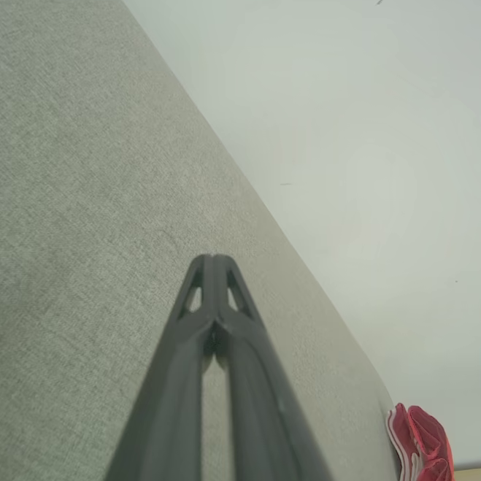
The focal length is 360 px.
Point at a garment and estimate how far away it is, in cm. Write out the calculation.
Position in the image: (421, 452)
Endpoints: (399, 458), (450, 449)
Size in pixels = √((450 − 399)² + (458 − 449)²) = 52 px
Actual size ≈ 6.8 cm
Distance from the camera = focal length × actual size ÷ size in pixels = 360 × 6.8 ÷ 52 = 47.1 cm
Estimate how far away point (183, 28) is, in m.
0.525
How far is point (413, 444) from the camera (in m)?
0.501
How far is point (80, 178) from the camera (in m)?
0.196
